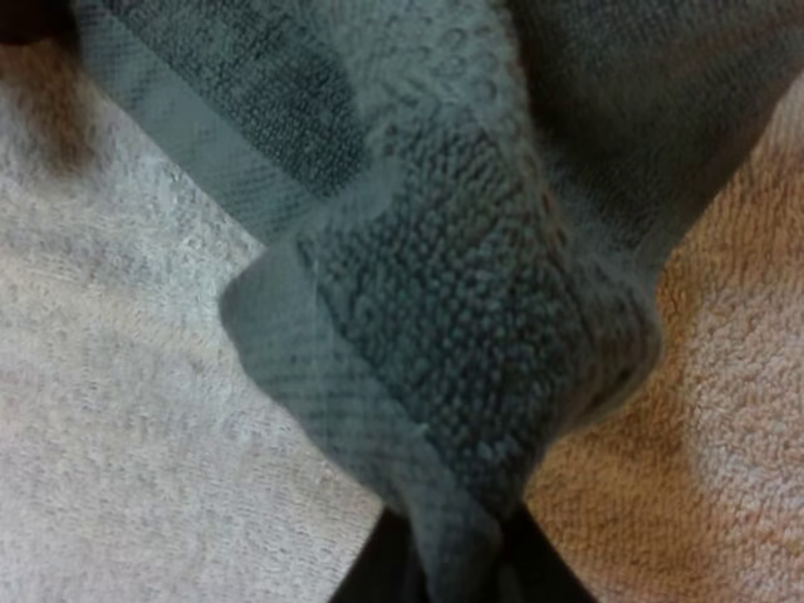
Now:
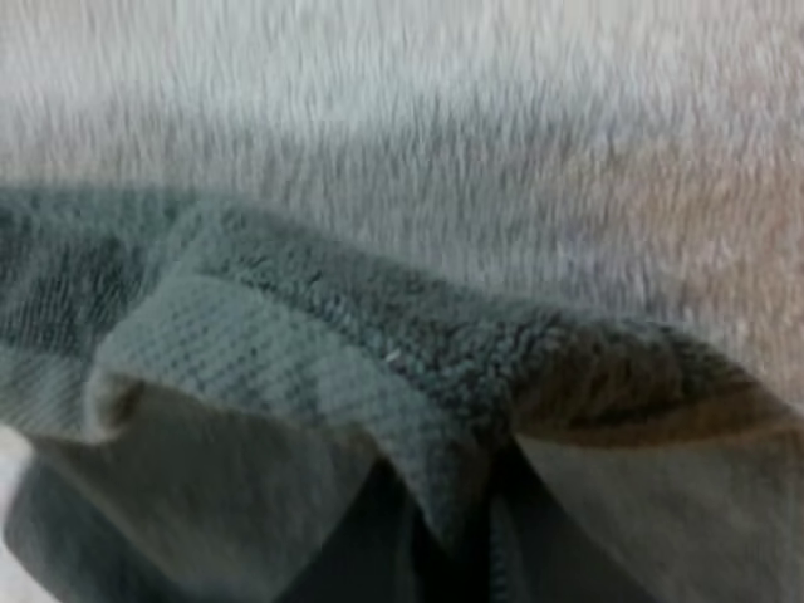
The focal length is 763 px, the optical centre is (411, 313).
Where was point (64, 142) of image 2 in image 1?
out of view
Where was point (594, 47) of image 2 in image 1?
out of view
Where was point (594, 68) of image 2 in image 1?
out of view
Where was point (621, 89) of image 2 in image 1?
out of view
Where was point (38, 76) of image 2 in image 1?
out of view
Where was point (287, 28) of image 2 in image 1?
out of view
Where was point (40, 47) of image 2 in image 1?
out of view
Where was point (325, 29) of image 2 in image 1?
out of view
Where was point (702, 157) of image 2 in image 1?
out of view
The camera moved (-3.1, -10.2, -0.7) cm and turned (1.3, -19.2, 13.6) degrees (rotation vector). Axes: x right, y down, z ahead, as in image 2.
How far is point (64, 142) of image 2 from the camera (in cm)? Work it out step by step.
Same point in image 1: out of view, so can't triangulate
Depth ≈ 30.1 cm
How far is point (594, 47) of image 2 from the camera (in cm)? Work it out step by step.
Same point in image 1: out of view, so can't triangulate
Depth ≈ 21.3 cm
